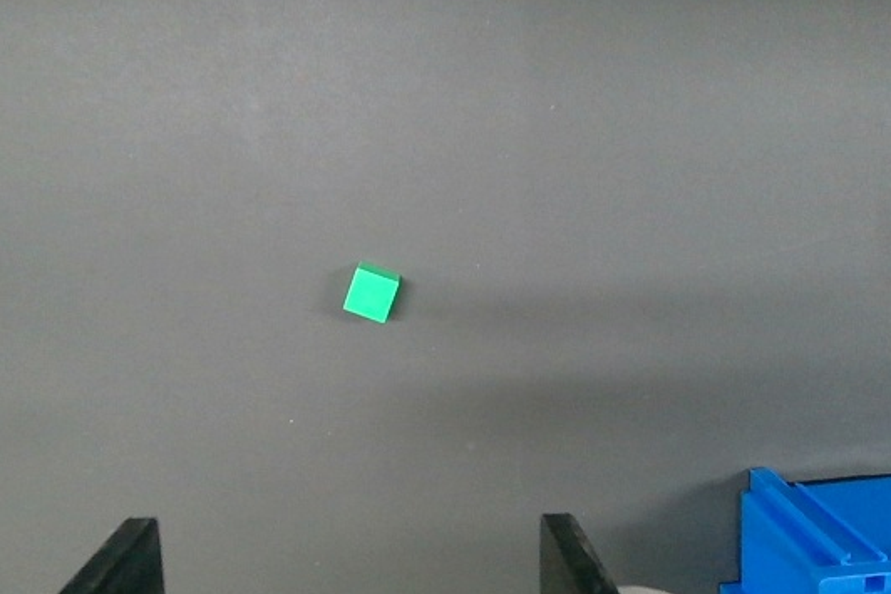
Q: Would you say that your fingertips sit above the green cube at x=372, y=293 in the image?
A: no
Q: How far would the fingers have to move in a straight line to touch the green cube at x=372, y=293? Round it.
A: 35 cm
